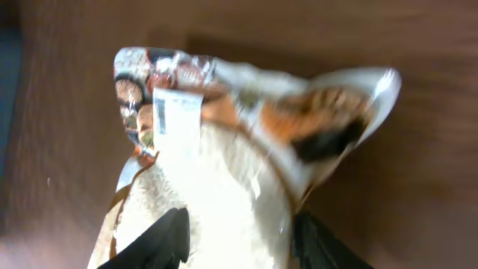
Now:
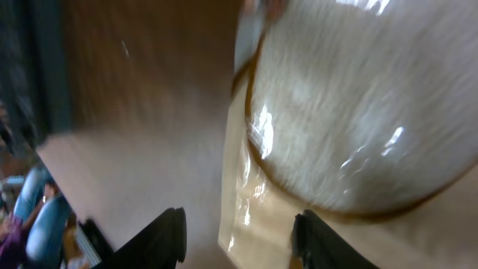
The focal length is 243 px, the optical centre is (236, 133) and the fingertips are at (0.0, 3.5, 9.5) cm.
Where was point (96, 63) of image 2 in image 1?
[26, 183]
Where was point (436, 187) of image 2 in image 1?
out of view
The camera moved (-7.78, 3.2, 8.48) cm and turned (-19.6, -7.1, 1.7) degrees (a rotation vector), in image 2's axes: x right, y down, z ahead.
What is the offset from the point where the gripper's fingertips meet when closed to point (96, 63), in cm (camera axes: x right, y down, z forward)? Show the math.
In image 1: (26, 183)
Lens distortion: small
With the camera's turn undone = (26, 183) rotated by (19.6, 7.1, -1.7) degrees = (76, 103)
Shift in y = 103 − 63 = 40 px
Pixels from centre = 103 − 133 = -30 px
Depth = (focal length × move down − pixels from centre × move ahead) ÷ shift = (243 × 3.2 − (-30) × 8.48) ÷ 40 = (777.6 − (-254.4)) ÷ 40 = 1032 ÷ 40 = 25.8 cm
Right of the camera ≈ -15.0 cm
Down from the camera ≈ -7.6 cm
Offset = (right, down, depth) − fingertips = (-15.0, -7.6, 25.8) − (0.0, 3.5, 9.5) = (-15.0, -11.1, 16.3) cm
Is that point where the fingertips would close? no
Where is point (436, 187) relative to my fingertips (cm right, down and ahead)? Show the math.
In image 1: out of view, so can't triangulate
Depth ≈ 9.0 cm
Right of the camera = (x − centre x) × depth ÷ focal length = (436 − 236) × 9.0 ÷ 243 = 7.4 cm
Down from the camera = (y − centre y) × depth ÷ focal length = (187 − 133) × 9.0 ÷ 243 = 2.0 cm
Offset = (right, down, depth) − fingertips = (7.4, 2.0, 9.0) − (0.0, 3.5, 9.5) = (7.4, -1.5, -0.5) cm
Is that point where the fingertips would close? no
